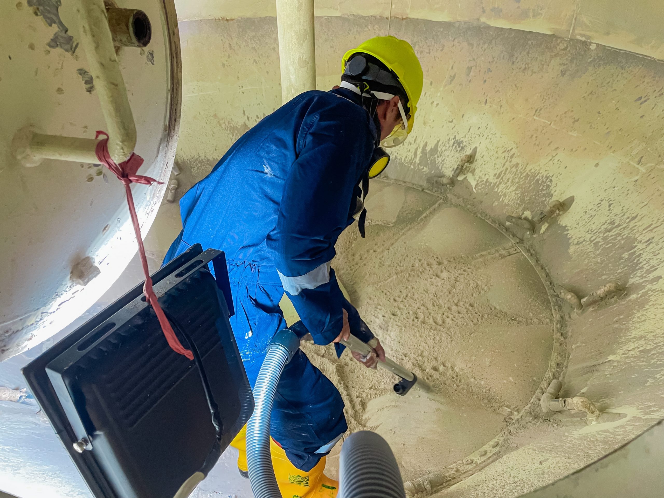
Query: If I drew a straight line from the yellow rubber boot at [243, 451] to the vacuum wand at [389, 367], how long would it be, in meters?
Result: 0.617 m
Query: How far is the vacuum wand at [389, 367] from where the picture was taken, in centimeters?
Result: 180.9 cm
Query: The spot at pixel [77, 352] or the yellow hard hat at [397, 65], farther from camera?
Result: the yellow hard hat at [397, 65]
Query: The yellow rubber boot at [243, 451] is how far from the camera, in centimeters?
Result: 171.1 cm
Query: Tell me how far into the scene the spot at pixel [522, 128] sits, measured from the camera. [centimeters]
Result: 243.1 cm
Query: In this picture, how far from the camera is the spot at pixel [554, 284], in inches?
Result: 90.0 in
